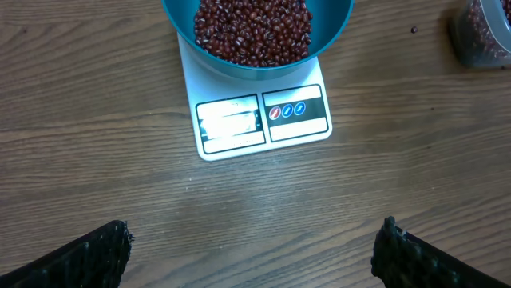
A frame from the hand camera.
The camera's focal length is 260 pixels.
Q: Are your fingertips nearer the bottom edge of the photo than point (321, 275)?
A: no
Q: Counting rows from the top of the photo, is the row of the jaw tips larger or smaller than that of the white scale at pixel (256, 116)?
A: larger
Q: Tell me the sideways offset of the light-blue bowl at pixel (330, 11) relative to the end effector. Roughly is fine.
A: right by 7cm
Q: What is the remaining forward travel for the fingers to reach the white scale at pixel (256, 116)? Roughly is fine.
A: roughly 20cm
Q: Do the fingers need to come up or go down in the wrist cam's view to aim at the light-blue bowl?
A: up
